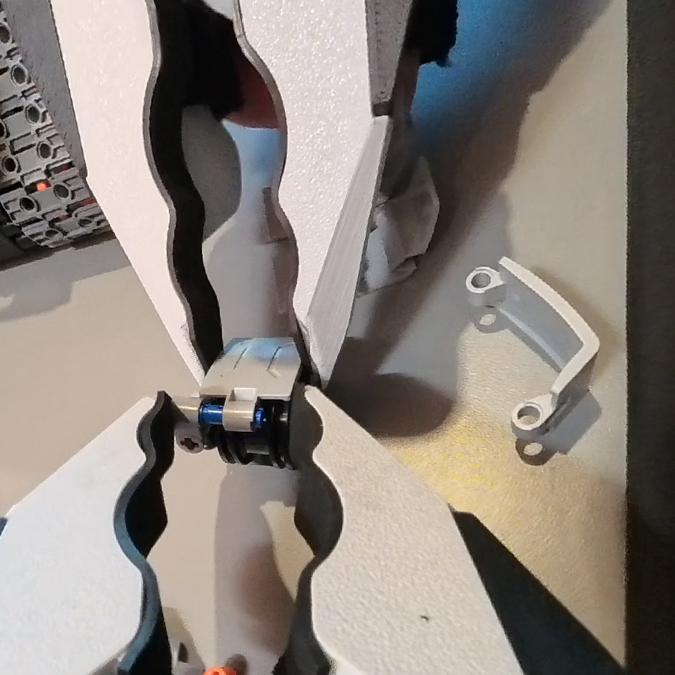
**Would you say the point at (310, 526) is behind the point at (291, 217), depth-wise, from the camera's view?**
nope

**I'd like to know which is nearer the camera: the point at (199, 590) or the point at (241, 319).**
The point at (199, 590), I think.

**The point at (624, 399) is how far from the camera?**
Approximately 158 millimetres.

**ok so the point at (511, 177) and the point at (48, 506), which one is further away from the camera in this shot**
The point at (511, 177) is more distant.

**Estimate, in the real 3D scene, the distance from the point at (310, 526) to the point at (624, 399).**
About 94 millimetres apart.

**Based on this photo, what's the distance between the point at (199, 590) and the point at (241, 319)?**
They're about 92 millimetres apart.

